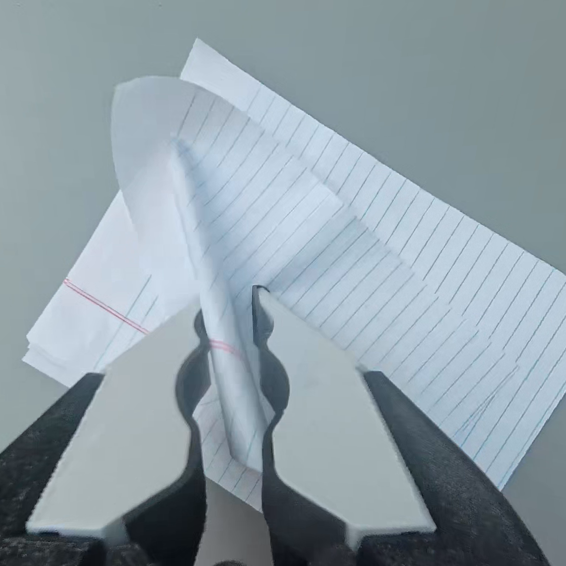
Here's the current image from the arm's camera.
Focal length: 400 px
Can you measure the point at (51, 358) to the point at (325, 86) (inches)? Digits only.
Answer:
5.9
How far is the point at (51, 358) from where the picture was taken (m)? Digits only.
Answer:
0.146
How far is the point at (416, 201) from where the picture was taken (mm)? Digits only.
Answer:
165
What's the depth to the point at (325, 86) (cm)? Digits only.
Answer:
16.9
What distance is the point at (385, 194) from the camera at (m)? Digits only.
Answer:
0.164
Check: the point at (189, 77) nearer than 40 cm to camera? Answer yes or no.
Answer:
yes
